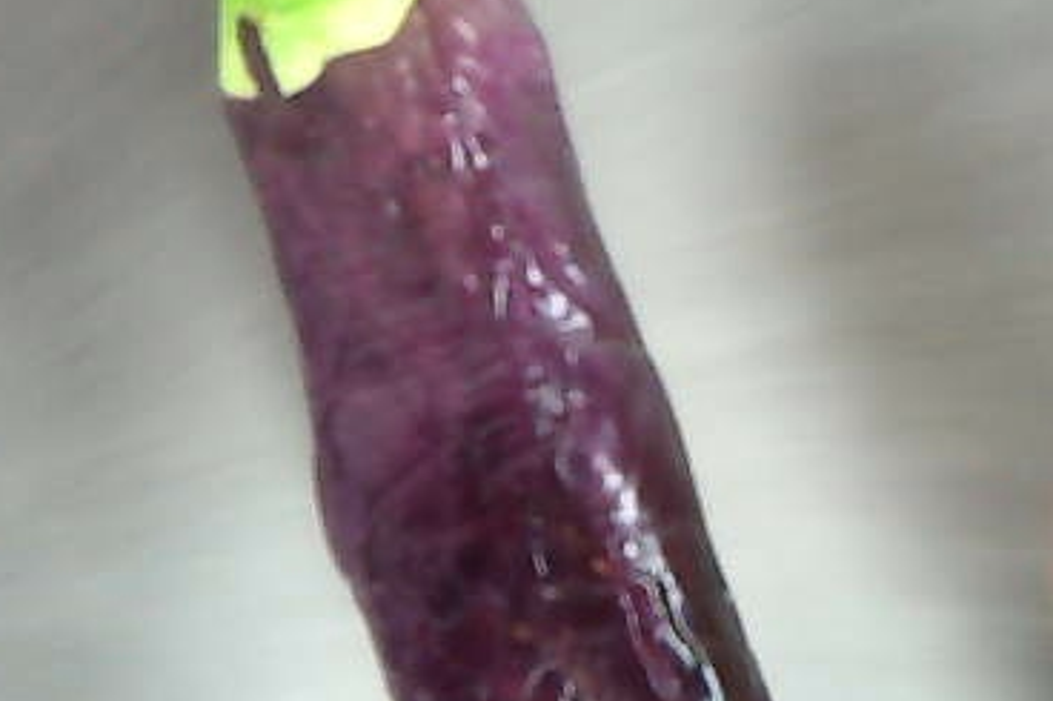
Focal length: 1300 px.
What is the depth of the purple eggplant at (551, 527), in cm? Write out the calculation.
Real size ≈ 3.4 cm
Edges: (356, 594), (692, 479)
Apparent size = sqrt((692 - 356)^2 + (594 - 479)^2) = 355 px
Distance = focal length * real size / apparent size = 1300 * 3.4 / 355 = 12.5 cm
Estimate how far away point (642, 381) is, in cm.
12.2
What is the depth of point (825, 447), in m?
0.291
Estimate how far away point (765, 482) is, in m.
0.287
